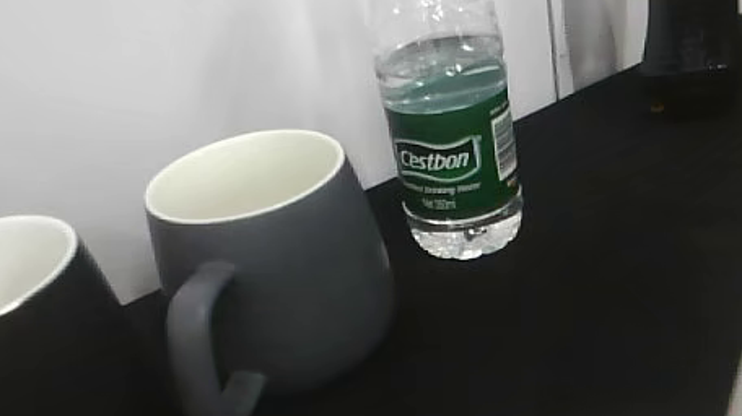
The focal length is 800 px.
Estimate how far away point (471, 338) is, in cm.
32.0
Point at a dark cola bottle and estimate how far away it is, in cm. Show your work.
Pixel: (687, 10)
Opposite edges: (648, 17), (739, 17)
Apparent size = 739 - 648 = 91 px
Physical size ≈ 4.8 cm
Depth = focal length · physical size / apparent size = 800 · 4.8 / 91 = 42.2 cm
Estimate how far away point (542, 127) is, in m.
0.485
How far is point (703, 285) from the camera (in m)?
0.328
